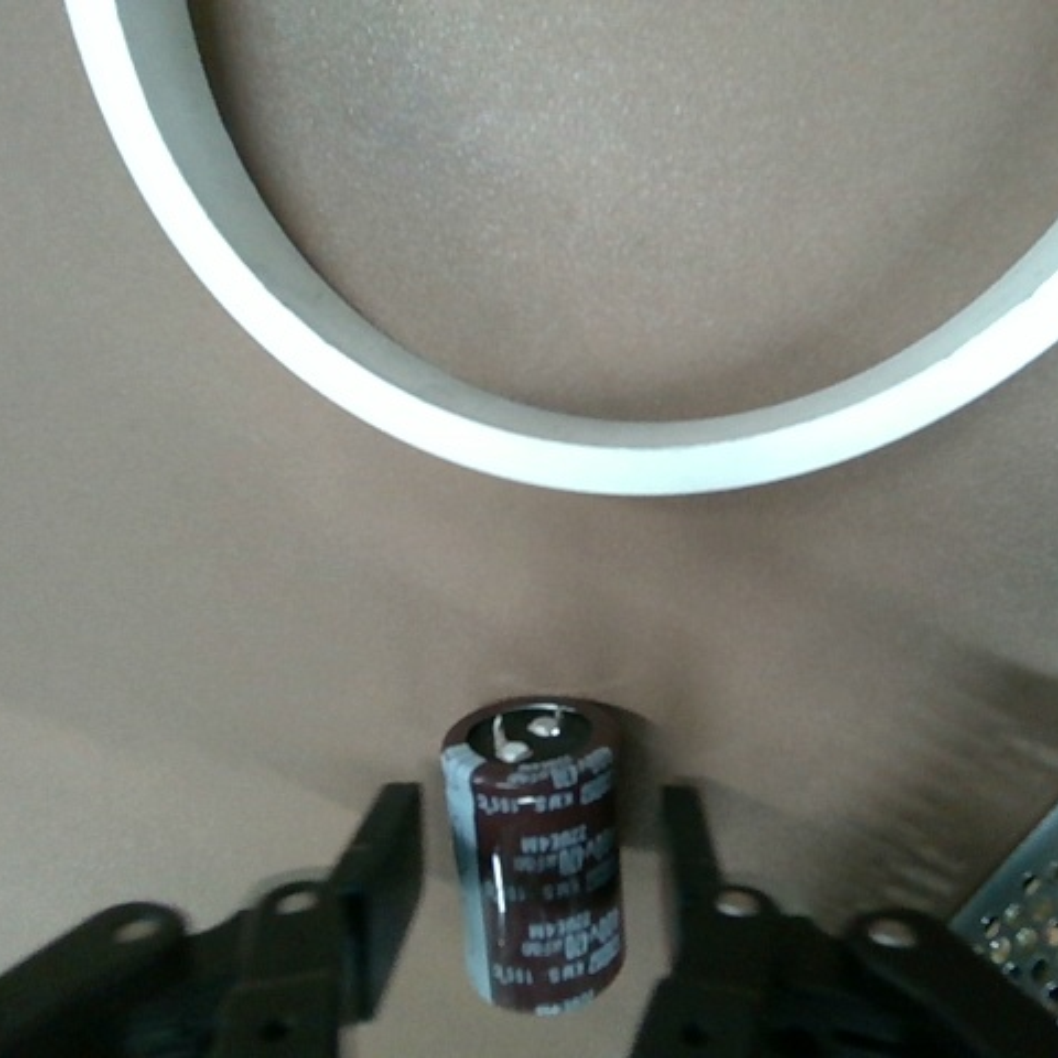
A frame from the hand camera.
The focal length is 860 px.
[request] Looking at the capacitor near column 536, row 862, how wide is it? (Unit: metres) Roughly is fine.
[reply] roughly 0.03 metres
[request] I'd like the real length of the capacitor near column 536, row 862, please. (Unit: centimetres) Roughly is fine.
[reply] roughly 5 centimetres
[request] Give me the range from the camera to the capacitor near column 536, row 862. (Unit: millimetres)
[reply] roughly 138 millimetres
